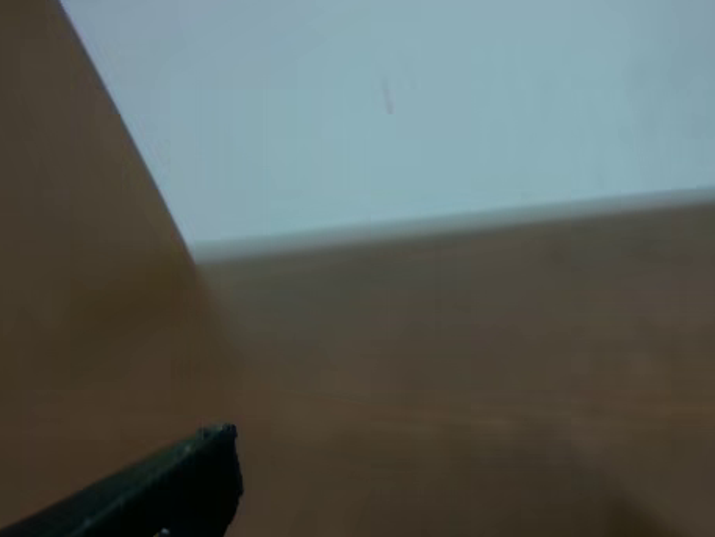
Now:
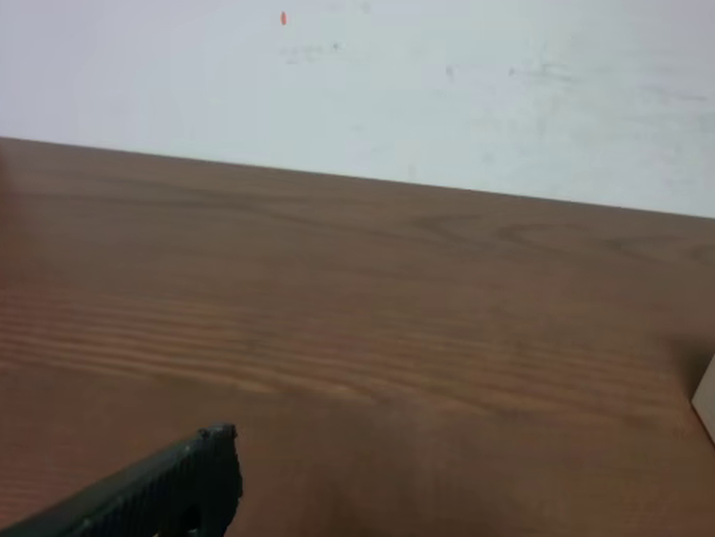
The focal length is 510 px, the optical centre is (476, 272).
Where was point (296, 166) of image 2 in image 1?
[421, 219]
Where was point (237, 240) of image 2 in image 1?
[382, 297]
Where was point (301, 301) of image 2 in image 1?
[446, 343]
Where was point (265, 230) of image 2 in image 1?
[404, 283]
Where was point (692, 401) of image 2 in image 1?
out of view
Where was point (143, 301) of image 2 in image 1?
[314, 365]
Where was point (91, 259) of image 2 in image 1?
[270, 335]
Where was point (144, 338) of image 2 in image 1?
[320, 398]
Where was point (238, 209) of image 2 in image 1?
[378, 268]
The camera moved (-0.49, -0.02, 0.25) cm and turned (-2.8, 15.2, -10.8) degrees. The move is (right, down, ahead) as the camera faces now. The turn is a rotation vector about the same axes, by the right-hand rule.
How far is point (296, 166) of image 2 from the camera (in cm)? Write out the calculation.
In image 1: (421, 219)
Lens distortion: small
With the camera's turn undone = (421, 219) rotated by (2.8, -15.2, 10.8) degrees = (291, 166)
Shift in x = 291 − 296 = -5 px, too small to triangulate
Depth ≈ 59.5 cm
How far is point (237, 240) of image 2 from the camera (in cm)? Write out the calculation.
In image 1: (382, 297)
Lens distortion: small
With the camera's turn undone = (382, 297) rotated by (2.8, -15.2, 10.8) degrees = (231, 240)
Shift in x = 231 − 237 = -6 px, too small to triangulate
Depth ≈ 45.5 cm
